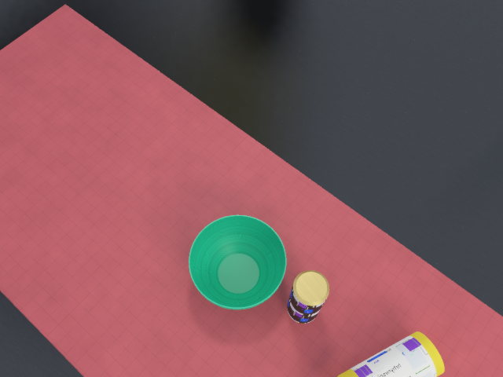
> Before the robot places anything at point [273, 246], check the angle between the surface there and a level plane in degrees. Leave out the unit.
65
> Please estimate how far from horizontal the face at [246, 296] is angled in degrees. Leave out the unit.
45
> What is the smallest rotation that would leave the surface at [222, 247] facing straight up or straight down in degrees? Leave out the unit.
48
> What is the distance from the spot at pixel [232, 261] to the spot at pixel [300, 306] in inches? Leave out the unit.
7.0
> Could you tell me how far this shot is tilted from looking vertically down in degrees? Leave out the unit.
27
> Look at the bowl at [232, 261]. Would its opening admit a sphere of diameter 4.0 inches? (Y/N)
Y
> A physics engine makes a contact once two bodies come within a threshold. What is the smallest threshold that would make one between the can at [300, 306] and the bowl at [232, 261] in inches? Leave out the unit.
0.7
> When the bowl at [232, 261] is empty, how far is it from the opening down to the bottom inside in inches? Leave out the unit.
2.9
